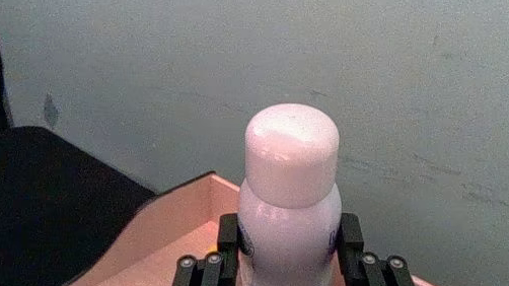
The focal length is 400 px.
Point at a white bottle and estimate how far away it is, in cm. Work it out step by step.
Pixel: (289, 198)
Edge pixels: (239, 210), (339, 206)
Span in pixels = sqrt((339 - 239)^2 + (210 - 206)^2) = 100 px
Physical span ≈ 3.7 cm
Depth = focal length * physical span / span in pixels = 400 * 3.7 / 100 = 14.8 cm
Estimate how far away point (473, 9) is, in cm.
29.1
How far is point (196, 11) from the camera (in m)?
0.470
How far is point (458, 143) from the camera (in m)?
0.323
